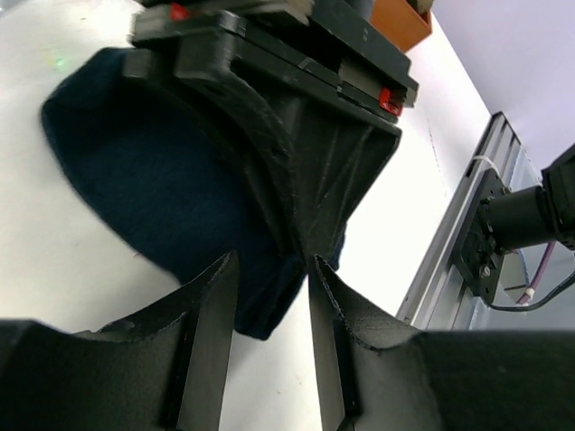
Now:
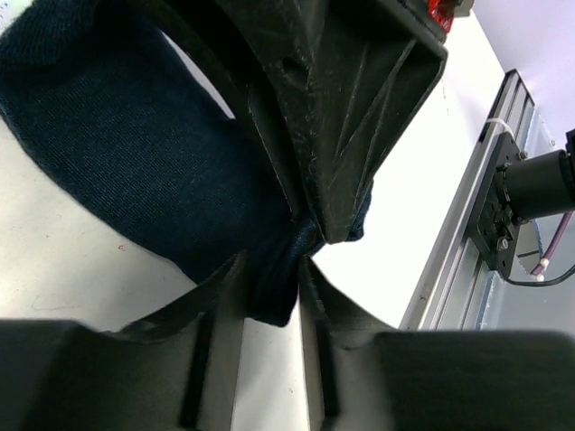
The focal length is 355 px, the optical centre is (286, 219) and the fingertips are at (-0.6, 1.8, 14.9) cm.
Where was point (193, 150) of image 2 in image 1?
[197, 183]
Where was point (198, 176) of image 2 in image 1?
[200, 205]
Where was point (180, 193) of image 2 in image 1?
[184, 218]
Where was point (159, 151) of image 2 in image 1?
[170, 181]
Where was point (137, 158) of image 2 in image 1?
[151, 186]
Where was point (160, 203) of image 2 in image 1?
[167, 224]
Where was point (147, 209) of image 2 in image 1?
[156, 228]
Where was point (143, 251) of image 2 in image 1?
[149, 263]
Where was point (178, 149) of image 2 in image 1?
[185, 181]
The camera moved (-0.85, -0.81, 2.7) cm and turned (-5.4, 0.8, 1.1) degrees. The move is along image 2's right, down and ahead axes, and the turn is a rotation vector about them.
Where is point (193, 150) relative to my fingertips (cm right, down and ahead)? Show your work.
Match in image 1: (197, 183)
Lens distortion: small
Corrected for the turn = (197, 183) rotated by (5.4, -0.8, -1.1) degrees = (189, 150)
Disparity in x = 189 - 193 = -4 px, too small to triangulate
Depth by eye ~ 16.5 cm
Right of the camera = (x - centre x) * depth / focal length = (193 - 286) * 16.5 / 355 = -4.3 cm
Down from the camera = (y - centre y) * depth / focal length = (150 - 219) * 16.5 / 355 = -3.2 cm
From the fingertips = (right, down, depth) - fingertips = (-4.3, -3.2, 16.5) - (-0.6, 1.8, 14.9) = (-3.7, -5.0, 1.6) cm
Between the fingers? no
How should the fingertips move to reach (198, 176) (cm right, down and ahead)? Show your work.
Match in image 1: (200, 205)
Lens distortion: small
Corrected for the turn = (200, 205) rotated by (5.4, -0.8, -1.1) degrees = (193, 173)
Disparity in x = 193 - 198 = -5 px, too small to triangulate
Depth by eye ~ 16.4 cm
Right of the camera = (x - centre x) * depth / focal length = (198 - 286) * 16.4 / 355 = -4.1 cm
Down from the camera = (y - centre y) * depth / focal length = (176 - 219) * 16.4 / 355 = -2.0 cm
From the fingertips = (right, down, depth) - fingertips = (-4.1, -2.0, 16.4) - (-0.6, 1.8, 14.9) = (-3.5, -3.8, 1.5) cm
Between the fingers? no
